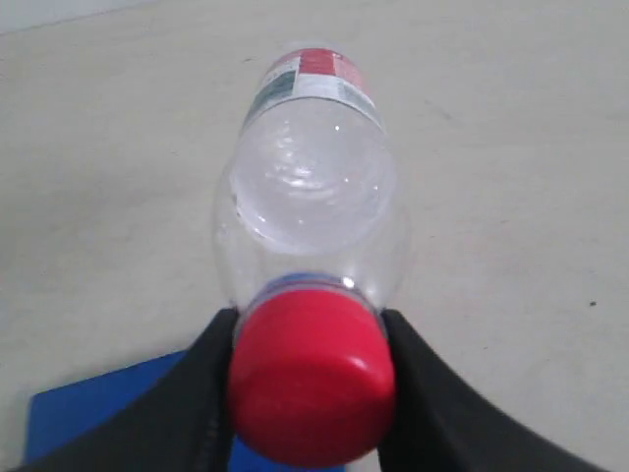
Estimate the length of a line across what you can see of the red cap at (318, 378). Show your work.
Physical size: about 3.0 cm
Edge pixels: (229, 378), (394, 378)
Size in pixels = 394 - 229 = 165 px
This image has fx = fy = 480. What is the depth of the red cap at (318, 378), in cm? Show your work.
Depth = focal length * physical size / size in pixels = 480 * 3.0 / 165 = 8.7 cm
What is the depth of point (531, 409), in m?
0.248
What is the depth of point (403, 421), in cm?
9.1
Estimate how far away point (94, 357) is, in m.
0.343
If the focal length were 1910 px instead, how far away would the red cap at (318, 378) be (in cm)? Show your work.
Depth = focal length * physical size / size in pixels = 1910 * 3.0 / 165 = 34.7 cm
